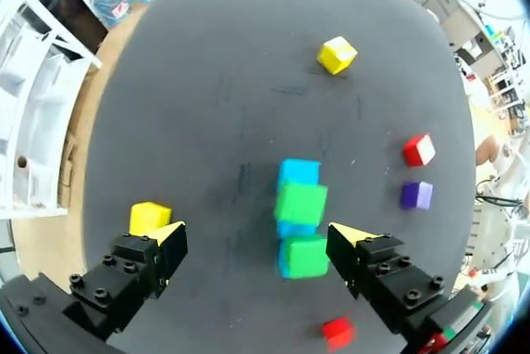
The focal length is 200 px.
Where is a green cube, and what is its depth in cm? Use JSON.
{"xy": [301, 201], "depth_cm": 13.3}
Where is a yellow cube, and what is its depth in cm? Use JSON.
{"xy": [336, 55], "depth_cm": 18.6}
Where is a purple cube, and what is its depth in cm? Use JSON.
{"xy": [416, 195], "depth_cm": 16.5}
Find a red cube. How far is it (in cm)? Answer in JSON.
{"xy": [418, 150], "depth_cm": 17.1}
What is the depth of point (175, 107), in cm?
20.3
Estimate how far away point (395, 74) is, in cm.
21.9
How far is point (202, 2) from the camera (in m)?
0.23
